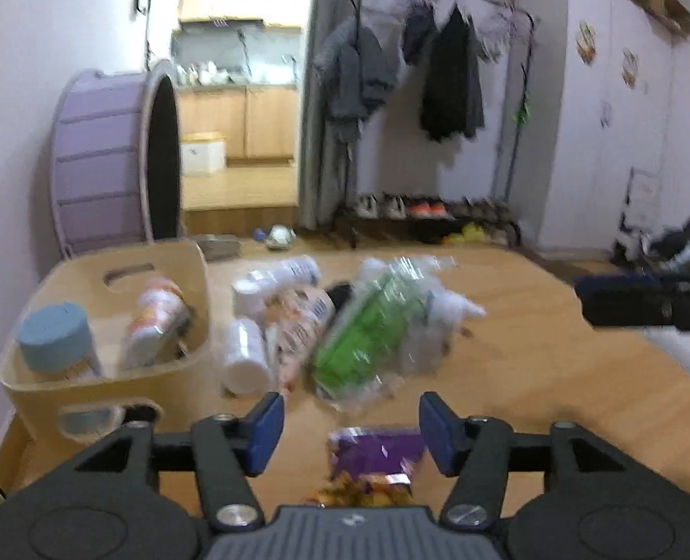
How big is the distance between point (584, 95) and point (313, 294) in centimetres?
223.1

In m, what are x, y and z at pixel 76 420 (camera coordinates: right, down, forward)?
(-0.148, 0.074, 0.168)

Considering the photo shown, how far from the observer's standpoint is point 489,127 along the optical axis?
2166 millimetres

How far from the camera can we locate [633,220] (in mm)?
2174

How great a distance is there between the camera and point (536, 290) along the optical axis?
1.502ft

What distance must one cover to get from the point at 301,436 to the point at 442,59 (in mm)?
1839

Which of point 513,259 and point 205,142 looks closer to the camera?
point 513,259

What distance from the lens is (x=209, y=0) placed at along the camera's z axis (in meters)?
2.816

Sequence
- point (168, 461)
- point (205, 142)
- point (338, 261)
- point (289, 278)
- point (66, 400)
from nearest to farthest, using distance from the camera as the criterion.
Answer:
point (168, 461) → point (66, 400) → point (289, 278) → point (338, 261) → point (205, 142)

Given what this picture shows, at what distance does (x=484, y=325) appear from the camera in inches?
14.57

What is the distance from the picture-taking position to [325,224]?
6.977 ft

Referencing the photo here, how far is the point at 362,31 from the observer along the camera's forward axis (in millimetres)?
1614

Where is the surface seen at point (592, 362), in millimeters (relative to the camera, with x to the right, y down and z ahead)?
(235, 75, 314)

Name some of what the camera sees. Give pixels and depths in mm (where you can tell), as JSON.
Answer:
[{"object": "green clear-wrapped packet", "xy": [373, 324]}, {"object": "orange-labelled bottle", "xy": [157, 319], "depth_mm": 257}, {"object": "cream basket", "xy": [167, 371], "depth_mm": 173}, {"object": "purple snack packet", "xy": [375, 456]}, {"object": "patterned cone packet", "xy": [299, 324], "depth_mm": 295}, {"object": "blue-lidded jar", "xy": [57, 337], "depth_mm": 169}]

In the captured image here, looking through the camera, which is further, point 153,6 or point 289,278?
point 153,6

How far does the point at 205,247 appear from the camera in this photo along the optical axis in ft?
5.810

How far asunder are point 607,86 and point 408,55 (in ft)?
3.953

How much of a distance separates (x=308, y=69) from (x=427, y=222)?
3.501ft
